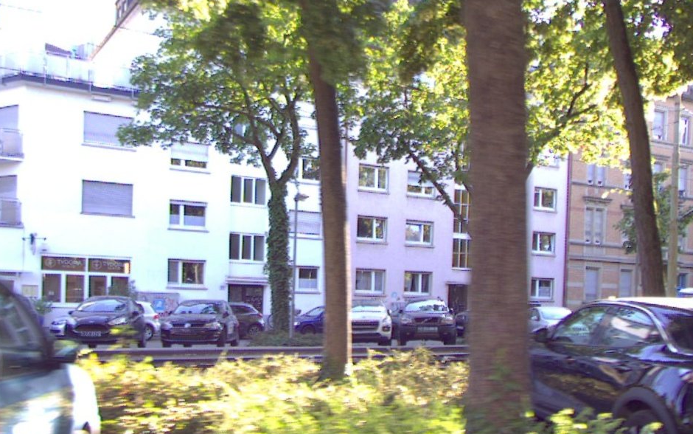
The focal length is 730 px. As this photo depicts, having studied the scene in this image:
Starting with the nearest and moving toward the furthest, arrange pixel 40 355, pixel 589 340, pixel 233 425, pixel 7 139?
pixel 40 355, pixel 233 425, pixel 589 340, pixel 7 139

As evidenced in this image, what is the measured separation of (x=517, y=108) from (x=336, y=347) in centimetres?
570

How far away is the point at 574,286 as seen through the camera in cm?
4857

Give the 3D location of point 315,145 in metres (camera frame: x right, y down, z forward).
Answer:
(-0.41, -0.83, 9.14)

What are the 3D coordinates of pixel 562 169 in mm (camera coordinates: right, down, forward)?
(13771, -2781, 48762)

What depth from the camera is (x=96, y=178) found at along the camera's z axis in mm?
32845

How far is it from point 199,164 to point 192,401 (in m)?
29.8

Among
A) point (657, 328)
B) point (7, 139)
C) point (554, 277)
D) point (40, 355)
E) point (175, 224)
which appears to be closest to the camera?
point (40, 355)

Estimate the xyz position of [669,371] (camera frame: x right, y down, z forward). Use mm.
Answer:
(2382, 1105, 5497)

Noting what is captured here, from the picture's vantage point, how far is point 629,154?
13357mm

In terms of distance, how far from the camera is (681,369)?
18.1 feet

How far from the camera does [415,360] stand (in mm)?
11828

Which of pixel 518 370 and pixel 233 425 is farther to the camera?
pixel 233 425

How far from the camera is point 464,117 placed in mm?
3581

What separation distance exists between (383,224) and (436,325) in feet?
58.0

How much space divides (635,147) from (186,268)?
2933 centimetres

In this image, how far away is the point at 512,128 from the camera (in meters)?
3.47

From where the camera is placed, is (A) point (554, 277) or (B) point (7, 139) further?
(A) point (554, 277)

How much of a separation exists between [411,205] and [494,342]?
38945 millimetres

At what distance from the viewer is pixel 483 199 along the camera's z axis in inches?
135

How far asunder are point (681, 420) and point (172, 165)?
31.6m

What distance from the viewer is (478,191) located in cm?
344

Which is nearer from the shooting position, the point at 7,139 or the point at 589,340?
the point at 589,340
